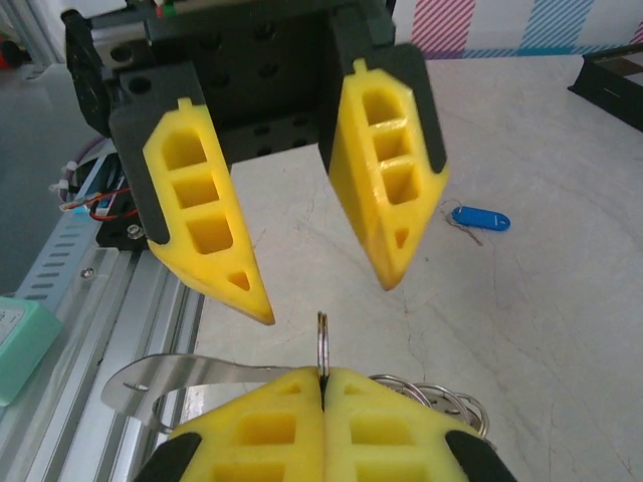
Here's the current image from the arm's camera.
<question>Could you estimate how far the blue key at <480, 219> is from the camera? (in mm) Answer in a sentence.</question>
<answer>The blue key at <480, 219> lies at roughly 340 mm from the camera.</answer>
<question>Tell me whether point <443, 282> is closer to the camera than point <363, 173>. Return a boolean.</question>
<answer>False</answer>
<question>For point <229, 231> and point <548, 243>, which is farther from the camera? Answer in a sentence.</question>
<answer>Comparing how far point <229, 231> and point <548, 243> are from the camera, the farther is point <548, 243>.</answer>
